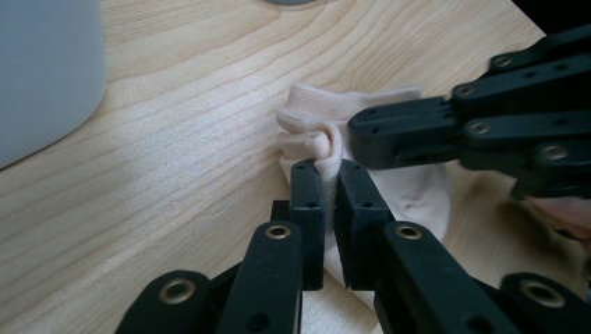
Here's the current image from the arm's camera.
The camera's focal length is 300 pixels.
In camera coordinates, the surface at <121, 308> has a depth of 9.6 cm.
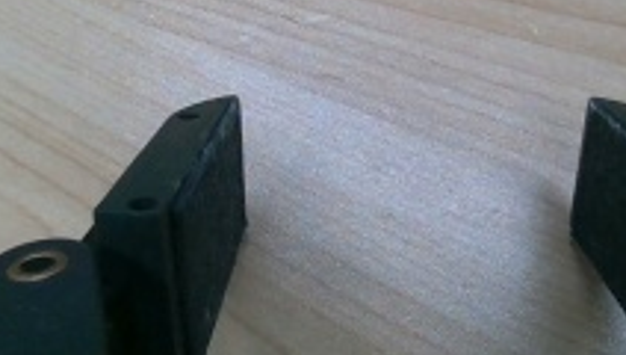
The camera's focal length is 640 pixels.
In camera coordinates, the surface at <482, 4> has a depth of 12.5 cm.
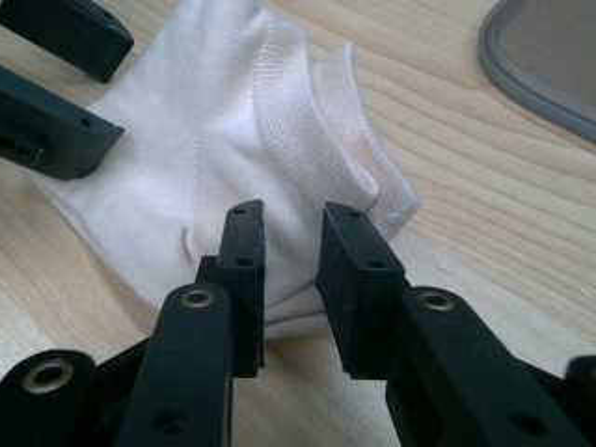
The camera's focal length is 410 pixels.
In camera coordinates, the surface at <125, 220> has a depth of 10.1 cm.
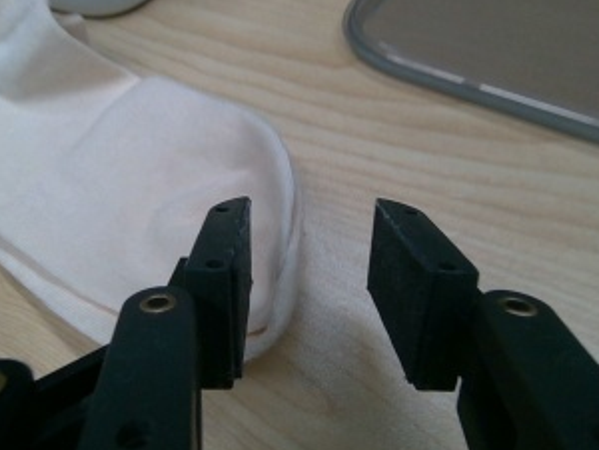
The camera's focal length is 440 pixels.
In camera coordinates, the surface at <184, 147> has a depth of 14.4 cm.
